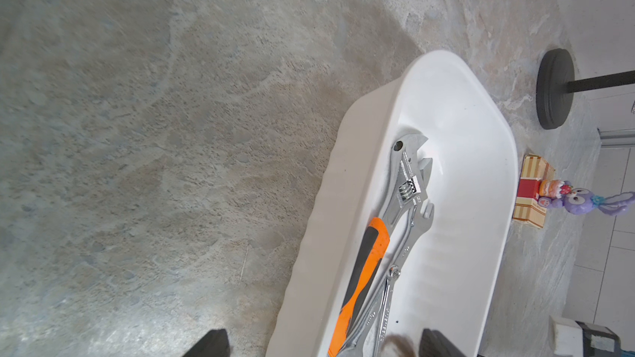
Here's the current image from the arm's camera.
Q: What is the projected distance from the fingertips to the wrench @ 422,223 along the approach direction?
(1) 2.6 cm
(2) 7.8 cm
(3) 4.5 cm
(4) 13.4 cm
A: (4)
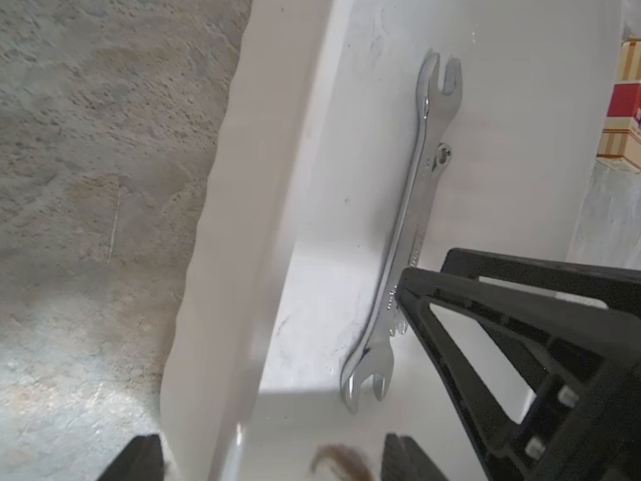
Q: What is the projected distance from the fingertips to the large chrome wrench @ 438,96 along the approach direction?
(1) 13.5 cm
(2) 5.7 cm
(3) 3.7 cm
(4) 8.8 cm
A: (1)
